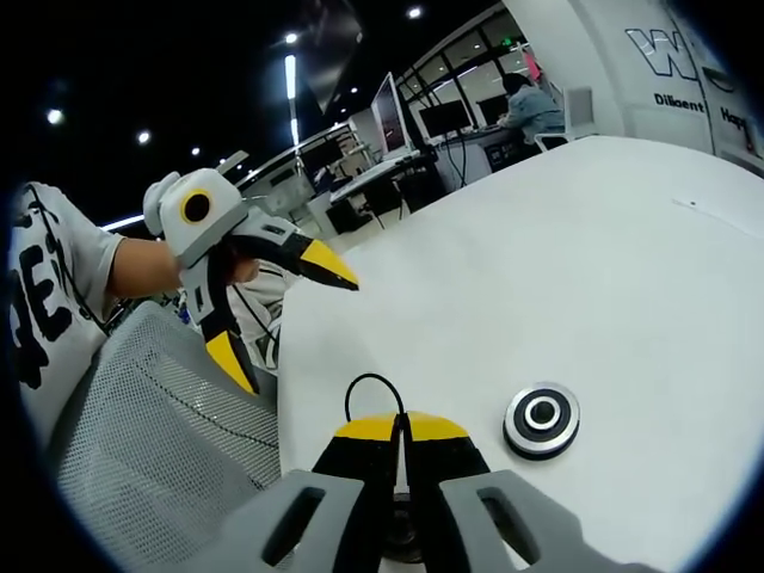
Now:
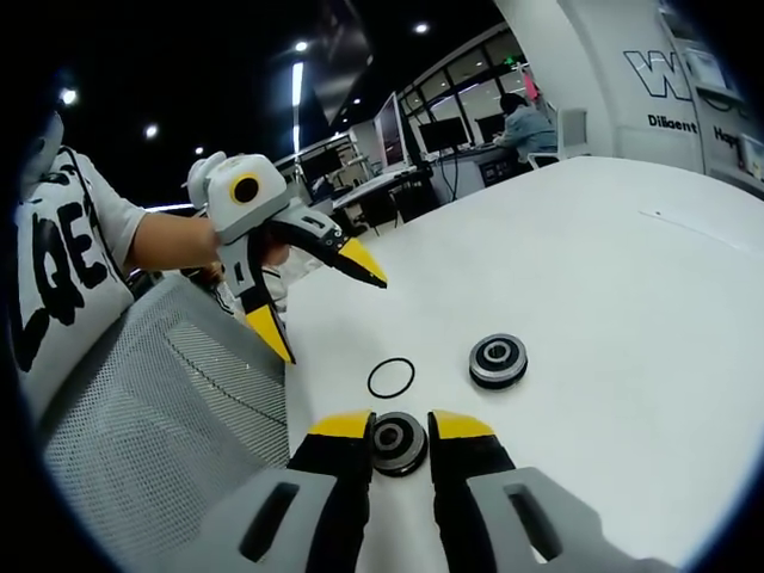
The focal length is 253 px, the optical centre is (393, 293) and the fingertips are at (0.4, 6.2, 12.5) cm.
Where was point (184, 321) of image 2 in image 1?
[159, 356]
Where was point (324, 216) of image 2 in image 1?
[284, 222]
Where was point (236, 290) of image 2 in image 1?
[197, 317]
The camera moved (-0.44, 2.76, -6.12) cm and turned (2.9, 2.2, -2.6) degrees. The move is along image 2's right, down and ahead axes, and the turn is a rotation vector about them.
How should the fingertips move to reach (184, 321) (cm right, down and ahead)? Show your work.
In image 1: (159, 356)
Lens distortion: too large to triangulate
Estimated depth ≈ 21.2 cm
Right of the camera ≈ -23.7 cm
Down from the camera ≈ 3.1 cm
Offset = (right, down, depth) - fingertips = (-23.7, 3.1, 21.2) - (0.4, 6.2, 12.5) = (-24.1, -3.1, 8.7) cm
Between the fingers? no
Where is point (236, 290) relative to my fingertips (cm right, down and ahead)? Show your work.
In image 1: (197, 317)
Lens distortion: too large to triangulate
Estimated depth ≈ 17.7 cm
Right of the camera ≈ -12.7 cm
Down from the camera ≈ -0.3 cm
Offset = (right, down, depth) - fingertips = (-12.7, -0.3, 17.7) - (0.4, 6.2, 12.5) = (-13.1, -6.5, 5.2) cm
Between the fingers? no
